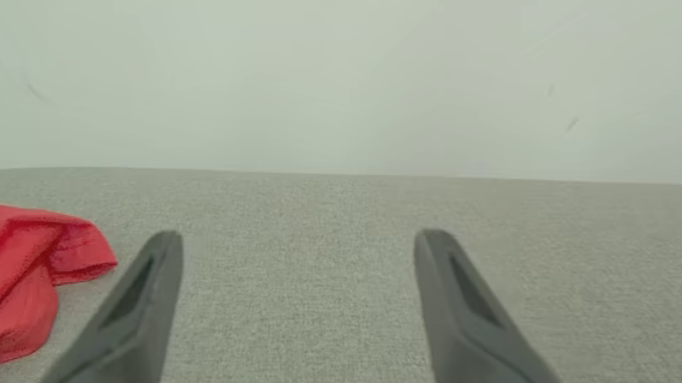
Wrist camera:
Along the viewing direction, how far away is the spot at column 63, row 91, in millimetres? 570 mm
Along the viewing direction, how far away is the spot at column 19, row 289, in millimetres? 259 mm
Which is further into the scene, the spot at column 232, row 298 or the spot at column 208, row 93? The spot at column 208, row 93
The spot at column 638, row 307 is how far from the camera, in millimetres? 307 mm
How far away does the spot at column 142, row 329 sit from the point where this was shot, in millimetres? 82 mm
Report the depth value at the spot at column 259, row 34. (Unit: millimetres) 565 mm
Calculate the distance from the spot at column 63, row 91 to the spot at column 19, row 289. (Unit: millimetres) 368 mm
